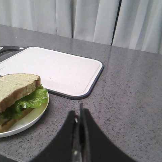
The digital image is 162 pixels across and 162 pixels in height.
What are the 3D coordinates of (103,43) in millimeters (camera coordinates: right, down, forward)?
(109, -180, 796)

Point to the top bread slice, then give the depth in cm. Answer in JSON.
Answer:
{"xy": [2, 90], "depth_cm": 30.4}

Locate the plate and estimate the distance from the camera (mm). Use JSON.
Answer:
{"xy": [26, 123], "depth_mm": 327}

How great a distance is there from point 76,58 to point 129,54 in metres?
0.238

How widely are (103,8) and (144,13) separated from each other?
0.168 meters

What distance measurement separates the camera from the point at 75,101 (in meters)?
0.408

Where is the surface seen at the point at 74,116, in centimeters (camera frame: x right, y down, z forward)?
(-0.4, 2.1, 10.2)

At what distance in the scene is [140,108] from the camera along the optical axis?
408 mm

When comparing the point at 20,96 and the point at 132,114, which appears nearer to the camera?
the point at 20,96

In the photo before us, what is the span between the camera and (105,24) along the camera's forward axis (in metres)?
0.752

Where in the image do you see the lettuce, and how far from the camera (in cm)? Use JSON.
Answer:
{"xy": [33, 99], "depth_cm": 33.6}

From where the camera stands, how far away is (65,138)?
0.079 metres

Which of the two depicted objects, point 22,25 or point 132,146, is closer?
point 132,146

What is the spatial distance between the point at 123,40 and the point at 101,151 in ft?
2.470

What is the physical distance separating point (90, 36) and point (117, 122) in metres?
0.541

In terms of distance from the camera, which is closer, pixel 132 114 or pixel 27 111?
pixel 27 111

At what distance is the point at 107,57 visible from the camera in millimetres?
657

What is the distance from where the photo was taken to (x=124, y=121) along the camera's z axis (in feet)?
1.198

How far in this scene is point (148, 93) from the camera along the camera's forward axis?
467 millimetres

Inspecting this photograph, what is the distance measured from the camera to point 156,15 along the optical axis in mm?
666
